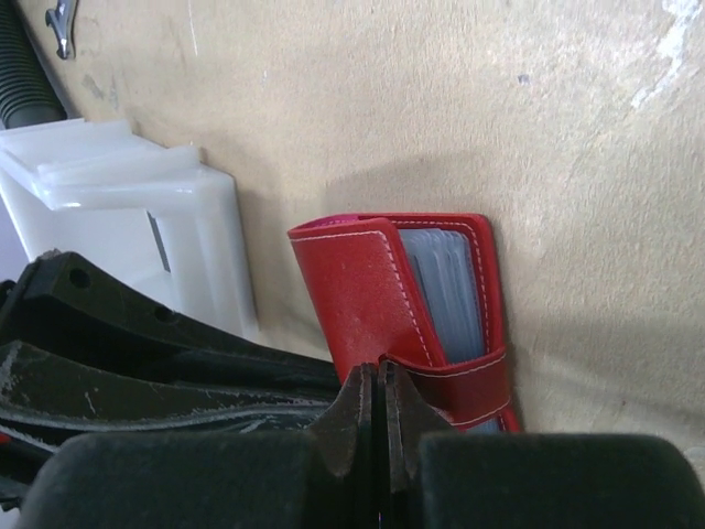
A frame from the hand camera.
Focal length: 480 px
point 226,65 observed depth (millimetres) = 218
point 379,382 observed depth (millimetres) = 126
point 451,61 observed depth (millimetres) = 130
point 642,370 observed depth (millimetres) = 119
